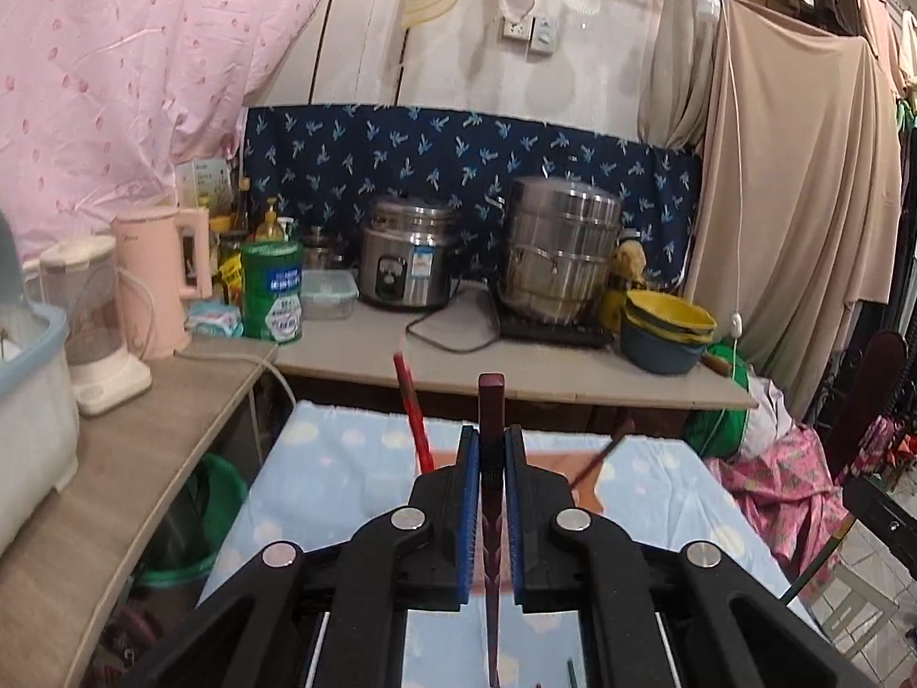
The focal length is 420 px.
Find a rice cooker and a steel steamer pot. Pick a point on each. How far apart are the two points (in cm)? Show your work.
Rice cooker: at (405, 260), depth ≈ 95.1 cm
Steel steamer pot: at (562, 253), depth ≈ 89.5 cm
Difference in the image plane ≈ 35.3 cm
Depth difference = 95.1 - 89.5 = 5.6 cm
Distance = √(difference in the image plane² + depth difference²) = √(35.3² + 5.6²) = 35.7 cm
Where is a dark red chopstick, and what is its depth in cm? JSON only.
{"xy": [491, 431], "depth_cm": 11.6}
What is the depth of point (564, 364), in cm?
89.3
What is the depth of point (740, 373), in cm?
105.5
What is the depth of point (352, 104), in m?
1.05
